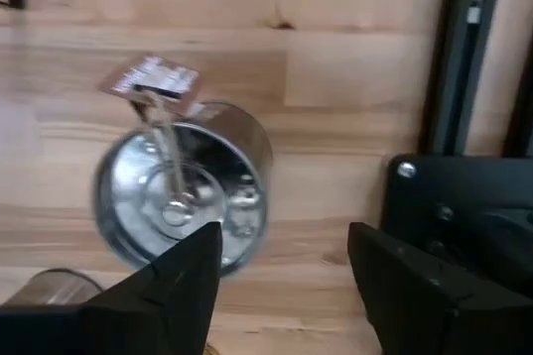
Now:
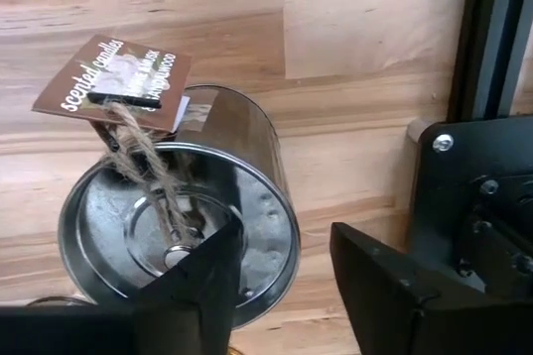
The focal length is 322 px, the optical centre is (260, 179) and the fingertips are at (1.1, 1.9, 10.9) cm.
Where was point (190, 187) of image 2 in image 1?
[192, 162]
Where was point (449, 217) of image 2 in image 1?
[410, 237]
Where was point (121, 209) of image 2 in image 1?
[140, 172]
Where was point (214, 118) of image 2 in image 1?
[220, 118]
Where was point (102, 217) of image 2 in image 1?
[125, 177]
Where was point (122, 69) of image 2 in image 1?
[158, 75]
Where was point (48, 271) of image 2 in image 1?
[62, 243]
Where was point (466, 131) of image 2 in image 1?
[426, 162]
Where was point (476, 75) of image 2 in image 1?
[437, 120]
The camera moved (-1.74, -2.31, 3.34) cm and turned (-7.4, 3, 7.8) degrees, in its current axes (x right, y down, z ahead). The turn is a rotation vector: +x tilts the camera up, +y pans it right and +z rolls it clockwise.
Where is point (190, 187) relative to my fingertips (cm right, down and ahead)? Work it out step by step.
In image 1: (192, 162)
Lens distortion: small
Without the rotation = (192, 162) rotated by (7.4, -3, -7.8) degrees = (169, 130)
Shift in y = 130 - 187 = -57 px
Pixels from centre = 130 - 179 = -49 px
Depth = (focal length · move down - pixels from centre · move ahead) / shift = (322 · (-2.31) - (-49) · 3.34) / (-57) = (-743.82 - (-163.66)) / (-57) = -580.16 / (-57) = 10.2 cm
Right of the camera = (x - centre x) · depth / focal length = (190 - 260) · 10.2 / 322 = -2.2 cm
Down from the camera = (y - centre y) · depth / focal length = (187 - 179) · 10.2 / 322 = 0.3 cm
From the fingertips = (right, down, depth) - fingertips = (-2.2, 0.3, 10.2) - (1.1, 1.9, 10.9) = (-3.3, -1.6, -0.7) cm
If I closed now, would that point be between the fingertips? maybe
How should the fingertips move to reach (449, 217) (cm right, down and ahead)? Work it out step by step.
In image 1: (410, 237)
Lens distortion: small
Without the rotation = (410, 237) rotated by (7.4, -3, -7.8) degrees = (392, 175)
Shift in x = 392 - 449 = -57 px
Pixels from centre = 392 - 260 = 132 px
Depth = (focal length · move right - pixels from centre · move ahead) / shift = (322 · (-1.74) - 132 · 3.34) / (-57) = (-560.28 - 440.88) / (-57) = -1001.16 / (-57) = 17.6 cm
Right of the camera = (x - centre x) · depth / focal length = (449 - 260) · 17.6 / 322 = 10.3 cm
Down from the camera = (y - centre y) · depth / focal length = (217 - 179) · 17.6 / 322 = 2.1 cm
From the fingertips = (right, down, depth) - fingertips = (10.3, 2.1, 17.6) - (1.1, 1.9, 10.9) = (9.2, 0.2, 6.7) cm
If I closed now, would that point be between the fingertips? no
